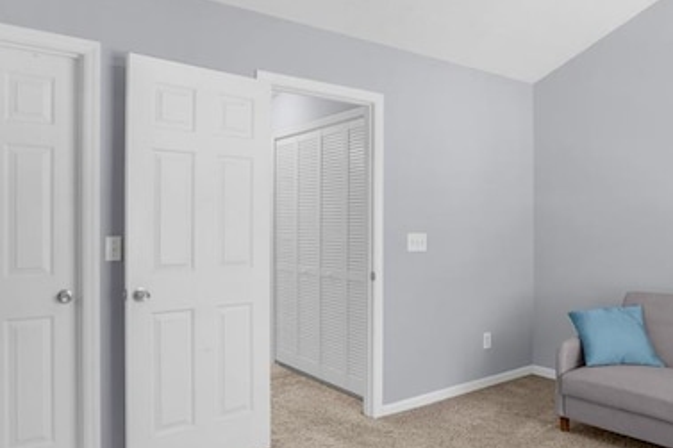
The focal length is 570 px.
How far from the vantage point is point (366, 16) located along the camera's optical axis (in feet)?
11.5

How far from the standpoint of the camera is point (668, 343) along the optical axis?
3.38 m

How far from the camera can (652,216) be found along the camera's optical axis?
12.8 ft

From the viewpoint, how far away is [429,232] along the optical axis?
4.03 metres

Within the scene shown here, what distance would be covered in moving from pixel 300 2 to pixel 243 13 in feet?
1.05

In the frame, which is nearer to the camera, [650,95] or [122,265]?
[122,265]

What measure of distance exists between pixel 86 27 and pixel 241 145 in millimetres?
882

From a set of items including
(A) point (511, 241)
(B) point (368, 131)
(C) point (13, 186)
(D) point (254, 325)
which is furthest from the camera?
(A) point (511, 241)

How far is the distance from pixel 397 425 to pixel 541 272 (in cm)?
189

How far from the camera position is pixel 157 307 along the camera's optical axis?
115 inches

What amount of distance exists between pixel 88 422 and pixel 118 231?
2.97 ft

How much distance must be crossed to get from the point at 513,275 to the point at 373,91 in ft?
6.28

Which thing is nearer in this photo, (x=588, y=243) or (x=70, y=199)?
(x=70, y=199)

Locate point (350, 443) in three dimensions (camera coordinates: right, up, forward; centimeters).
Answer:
(9, -127, 332)

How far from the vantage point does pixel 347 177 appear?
4213mm

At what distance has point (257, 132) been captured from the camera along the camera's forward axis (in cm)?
322

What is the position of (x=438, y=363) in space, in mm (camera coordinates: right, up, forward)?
(738, -1001, 4060)

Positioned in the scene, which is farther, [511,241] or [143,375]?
[511,241]

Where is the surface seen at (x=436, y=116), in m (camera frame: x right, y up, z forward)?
(0.72, 0.76, 4.06)

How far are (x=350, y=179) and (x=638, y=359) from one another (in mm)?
2238

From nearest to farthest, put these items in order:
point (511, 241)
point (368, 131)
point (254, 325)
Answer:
point (254, 325) → point (368, 131) → point (511, 241)

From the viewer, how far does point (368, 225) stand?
3.80m

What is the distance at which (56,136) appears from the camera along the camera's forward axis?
2814 mm
